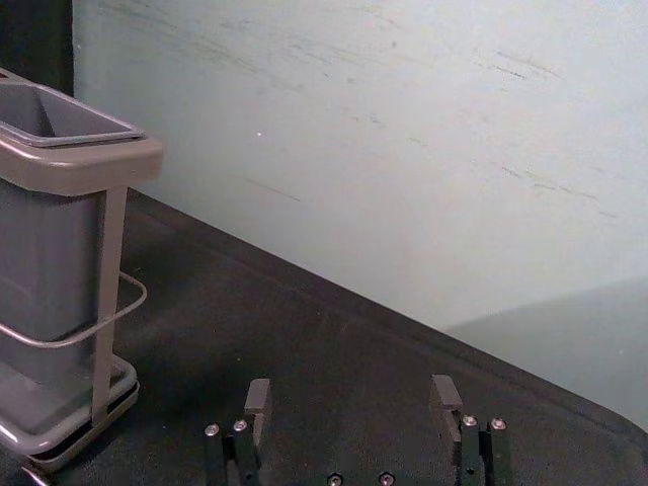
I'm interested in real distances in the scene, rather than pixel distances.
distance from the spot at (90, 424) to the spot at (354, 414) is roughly 170 mm
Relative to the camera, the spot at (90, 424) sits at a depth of 214 mm.
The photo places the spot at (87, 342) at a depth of 191 mm.
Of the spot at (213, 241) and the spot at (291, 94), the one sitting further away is the spot at (291, 94).
